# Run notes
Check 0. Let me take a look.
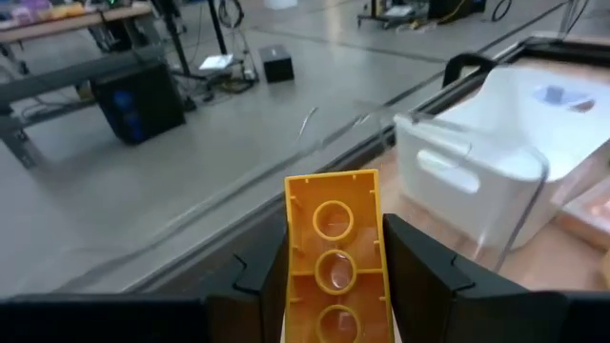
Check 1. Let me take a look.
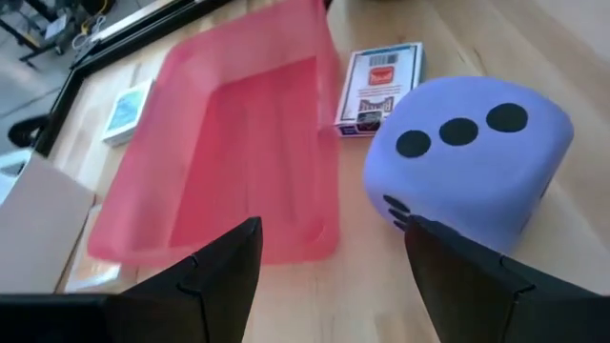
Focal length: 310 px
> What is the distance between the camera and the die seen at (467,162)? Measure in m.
0.14 metres
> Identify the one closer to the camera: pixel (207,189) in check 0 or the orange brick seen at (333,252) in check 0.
the orange brick seen at (333,252) in check 0
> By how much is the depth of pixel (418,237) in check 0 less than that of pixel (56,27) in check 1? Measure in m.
3.22 metres
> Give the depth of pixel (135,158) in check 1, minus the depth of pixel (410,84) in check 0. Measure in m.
-2.24 metres
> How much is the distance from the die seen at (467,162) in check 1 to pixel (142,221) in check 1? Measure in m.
0.27 metres
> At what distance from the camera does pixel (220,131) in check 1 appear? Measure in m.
0.35 metres
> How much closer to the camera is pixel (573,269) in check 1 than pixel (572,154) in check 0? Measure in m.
0.05 metres
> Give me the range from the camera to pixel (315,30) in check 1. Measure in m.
0.32 metres
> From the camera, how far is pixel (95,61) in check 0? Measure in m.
2.13 metres
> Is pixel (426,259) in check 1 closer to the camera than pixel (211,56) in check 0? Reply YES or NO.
YES
